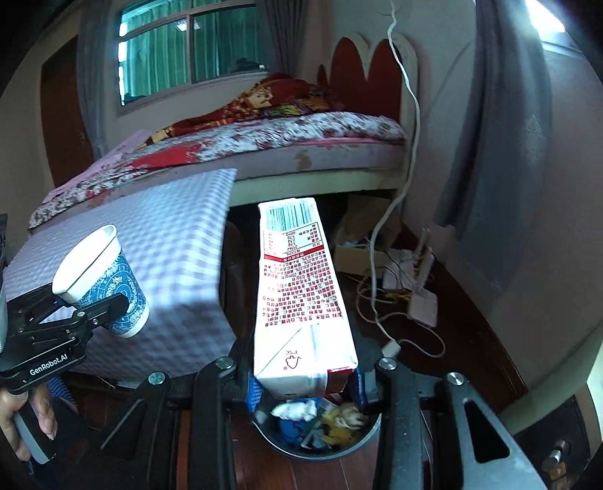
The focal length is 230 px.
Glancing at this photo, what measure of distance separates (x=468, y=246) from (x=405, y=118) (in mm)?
610

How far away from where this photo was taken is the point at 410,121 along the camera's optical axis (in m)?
0.740

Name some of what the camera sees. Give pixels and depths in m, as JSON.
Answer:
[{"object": "milk carton", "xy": [302, 298], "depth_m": 0.092}, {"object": "dark trash bin", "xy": [320, 441], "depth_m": 0.371}, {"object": "checkered table", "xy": [170, 256], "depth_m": 0.306}]

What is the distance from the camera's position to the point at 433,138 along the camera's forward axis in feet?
2.247

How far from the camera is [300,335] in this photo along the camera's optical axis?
0.264 feet

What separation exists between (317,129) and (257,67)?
1.749 m

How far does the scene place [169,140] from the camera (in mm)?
1070

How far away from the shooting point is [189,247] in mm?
320

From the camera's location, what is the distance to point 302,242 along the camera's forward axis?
114 mm

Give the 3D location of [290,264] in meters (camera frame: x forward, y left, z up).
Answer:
(0.105, 0.006, -0.002)

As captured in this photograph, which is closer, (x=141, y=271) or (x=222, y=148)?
(x=141, y=271)

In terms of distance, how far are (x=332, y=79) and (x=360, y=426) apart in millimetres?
1877

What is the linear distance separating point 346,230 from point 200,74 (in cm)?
203.5

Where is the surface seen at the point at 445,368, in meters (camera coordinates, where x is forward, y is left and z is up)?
(0.549, -0.429, -0.328)

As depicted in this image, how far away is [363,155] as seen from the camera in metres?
0.793

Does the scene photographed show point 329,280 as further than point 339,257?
No

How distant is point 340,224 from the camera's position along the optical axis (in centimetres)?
100.3

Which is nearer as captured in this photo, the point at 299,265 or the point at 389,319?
the point at 299,265
